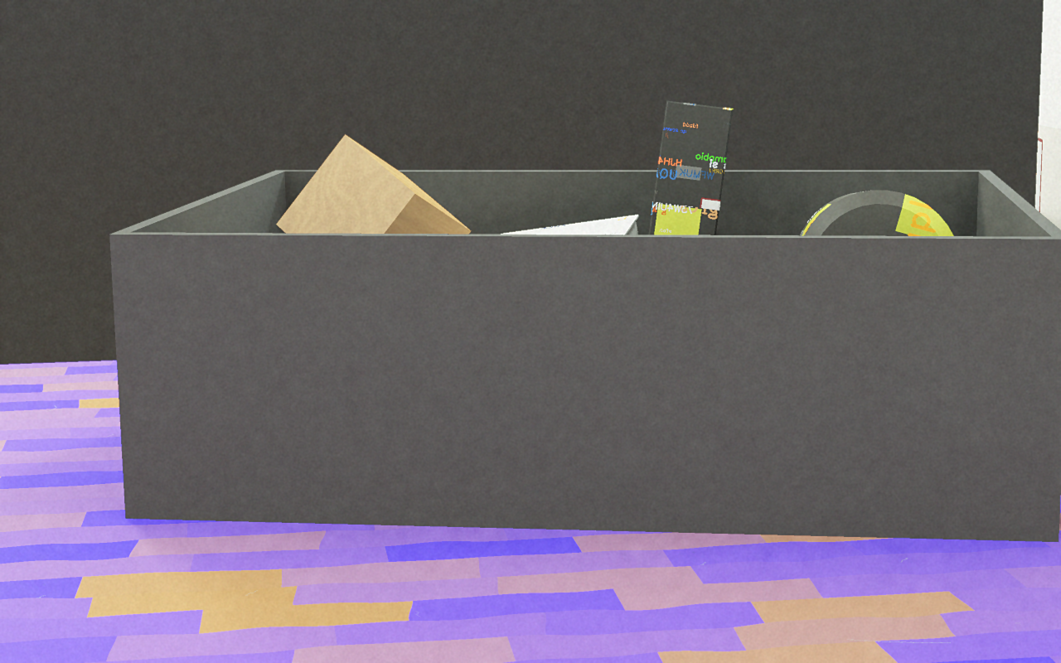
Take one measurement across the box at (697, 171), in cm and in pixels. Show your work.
True size: about 3.1 cm
Endpoints: (657, 167), (723, 175)
Size in the image = sqrt((723 - 657)^2 + (175 - 167)^2) = 66 px
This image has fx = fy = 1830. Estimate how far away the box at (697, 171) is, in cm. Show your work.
Distance from the camera = focal length * true size / size in the image = 1830 * 3.1 / 66 = 86.0 cm
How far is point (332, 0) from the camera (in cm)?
140.3
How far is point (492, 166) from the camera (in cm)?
144.2
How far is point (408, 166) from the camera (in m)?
1.433
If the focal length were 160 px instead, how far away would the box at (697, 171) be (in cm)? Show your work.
Distance from the camera = focal length * true size / size in the image = 160 * 3.1 / 66 = 7.5 cm
